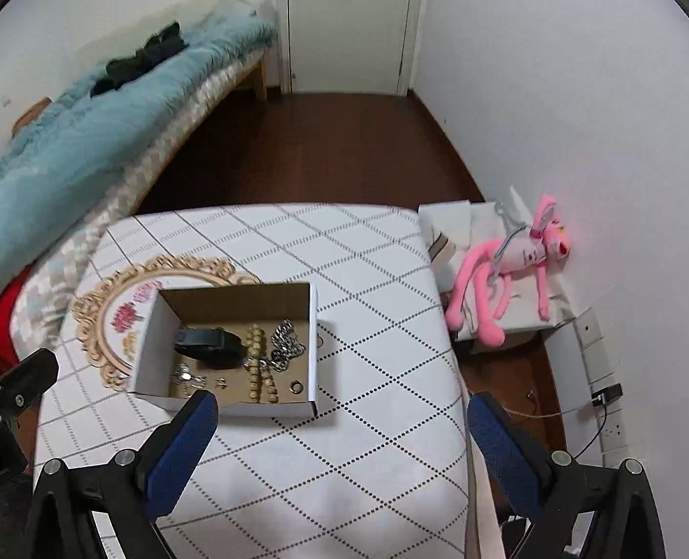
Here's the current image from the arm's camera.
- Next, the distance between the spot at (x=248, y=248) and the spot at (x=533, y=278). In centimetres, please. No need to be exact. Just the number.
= 72
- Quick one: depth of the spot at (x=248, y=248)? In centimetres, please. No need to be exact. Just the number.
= 42
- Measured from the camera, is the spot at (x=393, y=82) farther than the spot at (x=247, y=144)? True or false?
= True
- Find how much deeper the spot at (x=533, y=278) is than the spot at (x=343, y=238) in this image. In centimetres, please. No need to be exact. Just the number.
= 28
